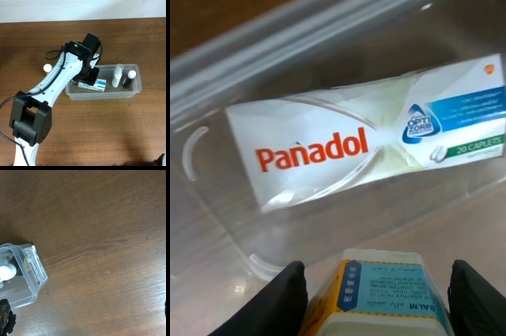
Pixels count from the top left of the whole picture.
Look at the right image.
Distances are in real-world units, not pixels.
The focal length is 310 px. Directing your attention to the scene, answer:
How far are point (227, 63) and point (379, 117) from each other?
83mm

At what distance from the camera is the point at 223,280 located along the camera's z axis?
208 mm

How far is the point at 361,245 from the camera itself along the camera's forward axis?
0.201m

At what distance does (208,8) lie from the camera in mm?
154

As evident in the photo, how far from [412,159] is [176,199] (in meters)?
0.134

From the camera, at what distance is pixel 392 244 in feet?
0.659

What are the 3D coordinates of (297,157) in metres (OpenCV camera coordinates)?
(-0.017, -0.005, 0.141)

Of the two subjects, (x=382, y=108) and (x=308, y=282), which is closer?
(x=382, y=108)

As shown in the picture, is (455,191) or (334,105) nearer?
(334,105)

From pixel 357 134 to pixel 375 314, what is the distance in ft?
0.276

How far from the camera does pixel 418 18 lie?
15.5 centimetres

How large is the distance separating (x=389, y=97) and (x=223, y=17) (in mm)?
90

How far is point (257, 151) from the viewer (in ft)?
0.463

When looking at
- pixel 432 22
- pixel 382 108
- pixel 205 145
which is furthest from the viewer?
pixel 205 145

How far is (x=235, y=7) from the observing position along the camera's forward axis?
15.4 cm

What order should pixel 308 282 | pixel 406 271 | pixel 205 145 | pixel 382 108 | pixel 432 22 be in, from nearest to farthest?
1. pixel 406 271
2. pixel 382 108
3. pixel 432 22
4. pixel 205 145
5. pixel 308 282

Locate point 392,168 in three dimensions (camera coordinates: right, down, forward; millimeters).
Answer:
(25, 0, 142)

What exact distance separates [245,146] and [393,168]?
0.215 ft

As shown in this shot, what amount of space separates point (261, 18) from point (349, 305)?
13.9 centimetres

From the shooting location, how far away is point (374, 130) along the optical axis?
0.136m

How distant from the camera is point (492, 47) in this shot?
159mm

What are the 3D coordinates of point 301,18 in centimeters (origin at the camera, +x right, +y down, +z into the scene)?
(-1.7, -7.3, 15.5)
